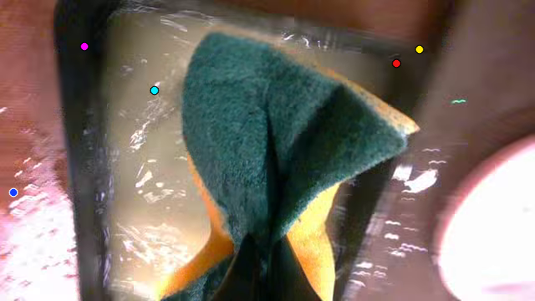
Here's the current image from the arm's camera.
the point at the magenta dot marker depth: 13.9 centimeters
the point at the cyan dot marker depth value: 15.0 centimeters
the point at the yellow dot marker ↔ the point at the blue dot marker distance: 26.3 centimeters
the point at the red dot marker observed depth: 15.3 centimeters
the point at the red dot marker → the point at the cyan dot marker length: 13.7 centimeters
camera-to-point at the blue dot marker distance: 17.2 centimeters
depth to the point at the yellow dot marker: 15.2 centimeters
